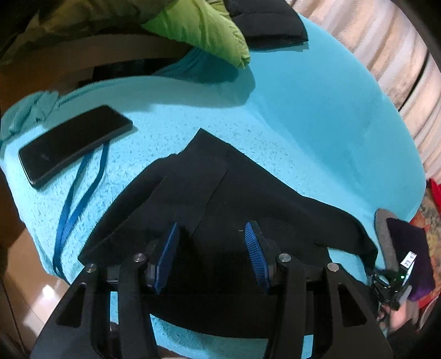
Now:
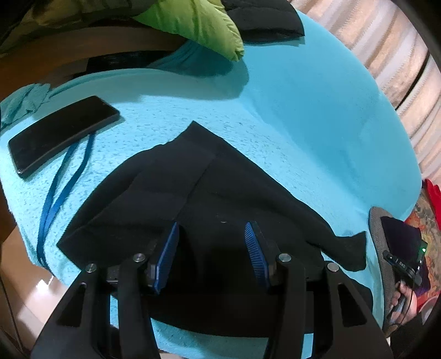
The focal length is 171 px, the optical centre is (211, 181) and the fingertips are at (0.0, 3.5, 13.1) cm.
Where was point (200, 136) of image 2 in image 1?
[211, 144]
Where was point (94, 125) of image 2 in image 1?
[107, 135]
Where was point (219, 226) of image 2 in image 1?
[231, 232]
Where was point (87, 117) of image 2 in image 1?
[99, 127]
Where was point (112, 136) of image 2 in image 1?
[126, 146]
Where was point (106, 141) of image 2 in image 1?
[120, 151]
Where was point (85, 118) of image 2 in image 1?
[97, 128]
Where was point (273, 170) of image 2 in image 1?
[282, 176]
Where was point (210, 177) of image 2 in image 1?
[225, 186]
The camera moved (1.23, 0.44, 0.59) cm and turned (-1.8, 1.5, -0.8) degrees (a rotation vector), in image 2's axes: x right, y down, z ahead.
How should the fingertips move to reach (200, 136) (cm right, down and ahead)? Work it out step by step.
Same point in image 1: (211, 144)
Lens distortion: small
Corrected for the turn = (211, 144) rotated by (1.8, -1.5, 0.8) degrees = (207, 138)
Parallax in x = 207 - 200 = 7 px, too small to triangulate
Depth ~ 24.6 cm
Right of the camera = (x - centre x) * depth / focal length = (200 - 211) * 24.6 / 171 = -1.6 cm
Down from the camera = (y - centre y) * depth / focal length = (136 - 181) * 24.6 / 171 = -6.5 cm
Offset = (right, down, depth) - fingertips = (-1.6, -6.5, 24.6) - (0.0, 3.5, 13.1) = (-1.6, -10.0, 11.5) cm
Between the fingers? no
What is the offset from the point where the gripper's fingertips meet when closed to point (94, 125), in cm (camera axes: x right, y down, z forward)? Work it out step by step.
Same point in image 1: (107, 135)
Lens distortion: too large to triangulate
Depth ~ 16.0 cm
Right of the camera ~ -13.9 cm
Down from the camera ~ -6.6 cm
Offset = (right, down, depth) - fingertips = (-13.9, -6.6, 16.0) - (0.0, 3.5, 13.1) = (-13.9, -10.1, 2.9) cm
Between the fingers? no
